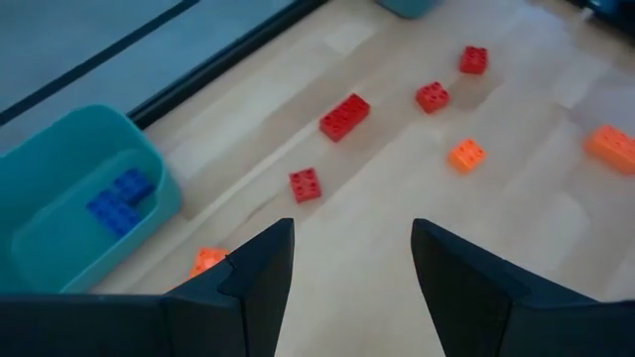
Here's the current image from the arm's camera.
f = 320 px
In a photo editor, should I drag the red block @ (x=347, y=115) right or left to bring it horizontally closer to the blue block @ (x=115, y=214)?
A: left
B: right

A: left

Would moving the red block @ (x=347, y=115) leftward in the camera view bring it horizontally closer to the orange block @ (x=466, y=157)?
A: yes
B: no

B: no

Listing the blue block @ (x=115, y=214) and the orange block @ (x=466, y=157) by position from left to right, someone accidentally reversed the order. Which ended up first, the orange block @ (x=466, y=157) or the blue block @ (x=115, y=214)?
A: the orange block
B: the blue block

A: the orange block

